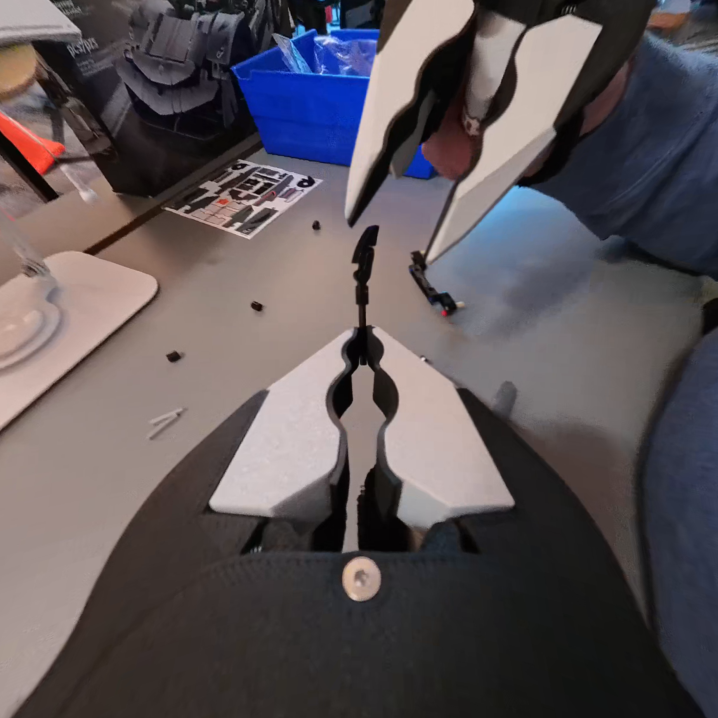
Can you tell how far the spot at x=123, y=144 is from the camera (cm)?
approx. 38.6 centimetres
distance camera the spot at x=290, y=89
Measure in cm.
approx. 39.5 centimetres
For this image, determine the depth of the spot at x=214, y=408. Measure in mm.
approx. 239 millimetres
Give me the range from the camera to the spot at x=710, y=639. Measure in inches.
approx. 4.8 inches
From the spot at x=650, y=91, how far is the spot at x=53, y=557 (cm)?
approx. 45.8 centimetres
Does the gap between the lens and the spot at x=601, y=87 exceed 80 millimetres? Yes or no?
yes
